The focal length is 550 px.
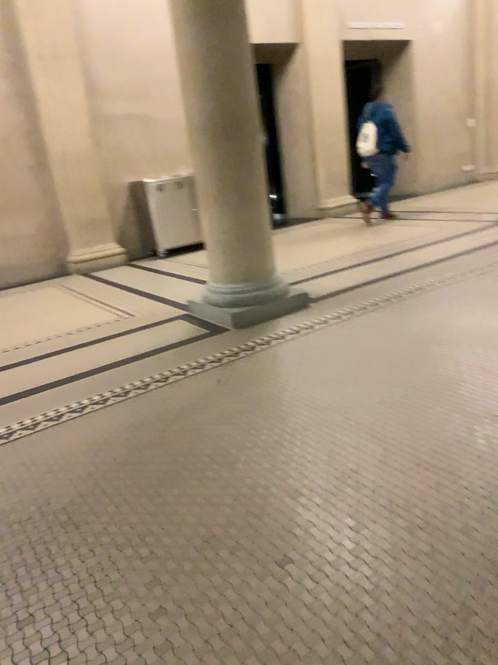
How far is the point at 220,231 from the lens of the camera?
4.08 meters

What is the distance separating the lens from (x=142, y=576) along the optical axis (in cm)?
171

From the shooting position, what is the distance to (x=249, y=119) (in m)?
3.97

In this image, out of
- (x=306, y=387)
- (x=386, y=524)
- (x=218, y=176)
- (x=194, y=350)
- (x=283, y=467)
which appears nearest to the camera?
(x=386, y=524)

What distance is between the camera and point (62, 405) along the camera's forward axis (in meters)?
3.08

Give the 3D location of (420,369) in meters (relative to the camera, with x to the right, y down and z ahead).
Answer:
(0.90, 0.23, 2.88)

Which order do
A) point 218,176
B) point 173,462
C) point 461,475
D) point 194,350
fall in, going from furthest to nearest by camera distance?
1. point 218,176
2. point 194,350
3. point 173,462
4. point 461,475

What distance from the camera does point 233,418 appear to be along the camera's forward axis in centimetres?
265

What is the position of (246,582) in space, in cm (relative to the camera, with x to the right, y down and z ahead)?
(0, 76, 163)

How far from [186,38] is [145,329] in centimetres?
204

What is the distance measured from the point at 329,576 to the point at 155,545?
59 centimetres

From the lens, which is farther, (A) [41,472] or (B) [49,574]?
(A) [41,472]

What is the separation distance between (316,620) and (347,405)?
48.7 inches

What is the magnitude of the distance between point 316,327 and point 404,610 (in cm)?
239

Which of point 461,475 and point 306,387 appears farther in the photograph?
point 306,387

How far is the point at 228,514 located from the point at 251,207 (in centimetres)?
266

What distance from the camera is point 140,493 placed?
2145 millimetres

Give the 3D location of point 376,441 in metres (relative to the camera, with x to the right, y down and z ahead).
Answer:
(0.53, 0.48, 2.26)

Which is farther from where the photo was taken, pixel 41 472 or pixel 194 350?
pixel 194 350

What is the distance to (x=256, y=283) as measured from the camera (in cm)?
426

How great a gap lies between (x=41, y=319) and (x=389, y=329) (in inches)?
120

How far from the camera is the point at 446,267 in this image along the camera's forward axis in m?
4.78

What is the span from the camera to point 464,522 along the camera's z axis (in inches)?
68.7
